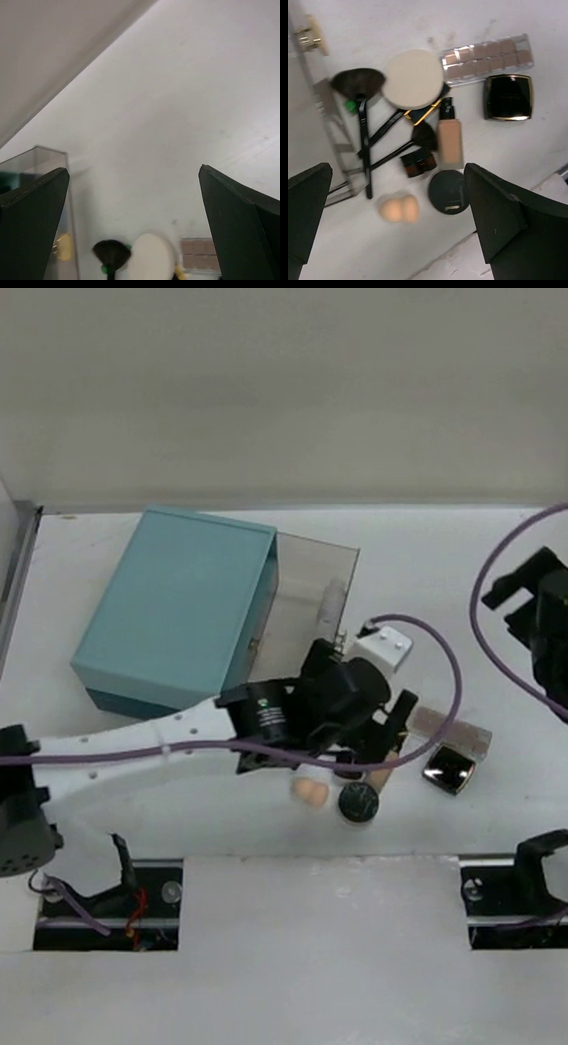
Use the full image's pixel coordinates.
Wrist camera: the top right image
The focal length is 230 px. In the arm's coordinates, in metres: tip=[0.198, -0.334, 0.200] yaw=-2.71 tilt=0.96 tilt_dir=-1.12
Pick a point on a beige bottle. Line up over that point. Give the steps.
Beige bottle: at (450, 141)
Going straight down, the gripper lands at: (407, 163)
Gap right in the image ≈ 0.058 m
Gap up in the image ≈ 0.028 m
Image right, in the arm's axes = (cos(yaw), sin(yaw)) = (cos(-2.71), sin(-2.71)) = (-0.908, -0.418)
Image up, in the arm's axes = (-sin(yaw), cos(yaw)) = (0.418, -0.908)
Move = gap right × image right + gap up × image up = 0.058 × (-0.908, -0.418) + 0.028 × (0.418, -0.908) = (-0.041, -0.050) m
New position = tip + move = (0.198, -0.334) + (-0.041, -0.050) = (0.157, -0.384) m
Distance to move = √((-0.041)² + (-0.050)²) = 0.065 m
Already lined up (within 0.02 m)? 0.065 ≥ 0.02, so no
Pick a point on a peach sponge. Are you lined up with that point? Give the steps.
Peach sponge: at (399, 208)
Going straight down, the gripper lands at: (407, 163)
Gap right in the image ≈ -0.011 m
Gap up in the image ≈ -0.061 m
Image right, in the arm's axes = (cos(yaw), sin(yaw)) = (cos(-2.71), sin(-2.71)) = (-0.908, -0.418)
Image up, in the arm's axes = (-sin(yaw), cos(yaw)) = (0.418, -0.908)
Move = gap right × image right + gap up × image up = -0.011 × (-0.908, -0.418) + (-0.061) × (0.418, -0.908) = (-0.016, 0.060) m
New position = tip + move = (0.198, -0.334) + (-0.016, 0.060) = (0.182, -0.274) m
Distance to move = √((-0.016)² + 0.060²) = 0.062 m
Lined up (within 0.02 m)? 0.062 ≥ 0.02, so no
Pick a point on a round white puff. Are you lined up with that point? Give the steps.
Round white puff: at (413, 78)
Going straight down, the gripper lands at: (407, 163)
Gap right in the image ≈ 0.008 m
Gap up in the image ≈ 0.115 m
Image right, in the arm's axes = (cos(yaw), sin(yaw)) = (cos(-2.71), sin(-2.71)) = (-0.908, -0.418)
Image up, in the arm's axes = (-sin(yaw), cos(yaw)) = (0.418, -0.908)
Move = gap right × image right + gap up × image up = 0.008 × (-0.908, -0.418) + 0.115 × (0.418, -0.908) = (0.041, -0.108) m
New position = tip + move = (0.198, -0.334) + (0.041, -0.108) = (0.239, -0.442) m
Distance to move = √(0.041² + (-0.108)²) = 0.116 m
Lined up (within 0.02 m)? 0.116 ≥ 0.02, so no
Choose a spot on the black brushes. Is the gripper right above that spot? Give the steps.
Black brushes: at (363, 146)
Going straight down, the gripper lands at: (407, 163)
Gap right in the image ≈ -0.063 m
Gap up in the image ≈ 0.024 m
Image right, in the arm's axes = (cos(yaw), sin(yaw)) = (cos(-2.71), sin(-2.71)) = (-0.908, -0.418)
Image up, in the arm's axes = (-sin(yaw), cos(yaw)) = (0.418, -0.908)
Move = gap right × image right + gap up × image up = -0.063 × (-0.908, -0.418) + 0.024 × (0.418, -0.908) = (0.067, 0.005) m
New position = tip + move = (0.198, -0.334) + (0.067, 0.005) = (0.265, -0.329) m
Distance to move = √(0.067² + 0.005²) = 0.067 m
Lined up (within 0.02 m)? 0.067 ≥ 0.02, so no
